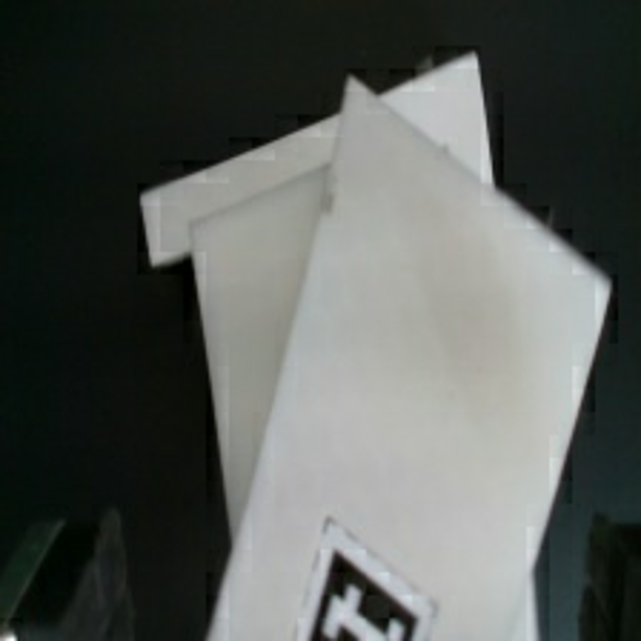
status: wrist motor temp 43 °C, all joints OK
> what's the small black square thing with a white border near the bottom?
A fiducial marker tag
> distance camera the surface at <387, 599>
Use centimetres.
Roughly 9.0 centimeters.
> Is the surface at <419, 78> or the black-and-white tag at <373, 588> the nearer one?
Going with the black-and-white tag at <373, 588>.
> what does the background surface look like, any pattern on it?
It looks plain and very dark, with no clear pattern.
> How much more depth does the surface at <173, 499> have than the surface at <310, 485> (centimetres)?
Approximately 17.0 centimeters.
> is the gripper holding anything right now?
No, nothing appears to be held between the gripper fingers.
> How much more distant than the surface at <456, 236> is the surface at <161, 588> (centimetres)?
I'd say 17.5 centimeters.
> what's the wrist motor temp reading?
The wrist motor temp is 43 °C.
